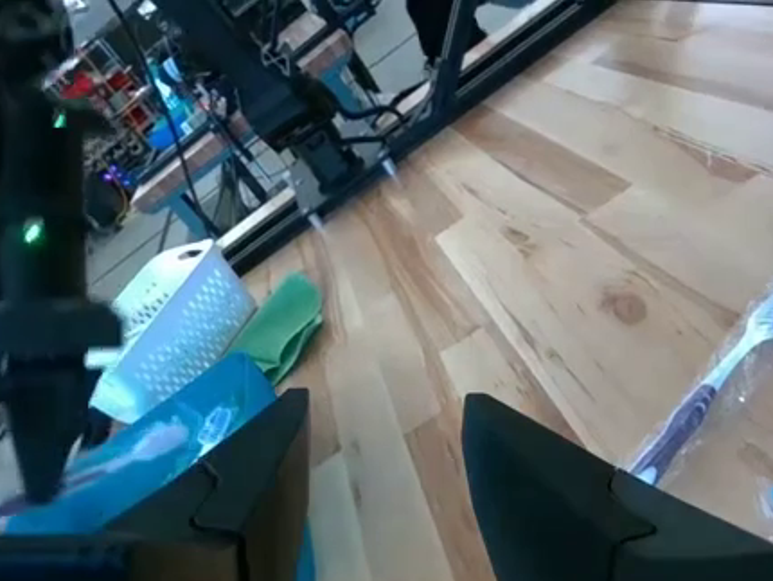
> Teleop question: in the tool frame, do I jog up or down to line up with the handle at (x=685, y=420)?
down
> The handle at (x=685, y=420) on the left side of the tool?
nope
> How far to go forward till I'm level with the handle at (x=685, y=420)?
134mm
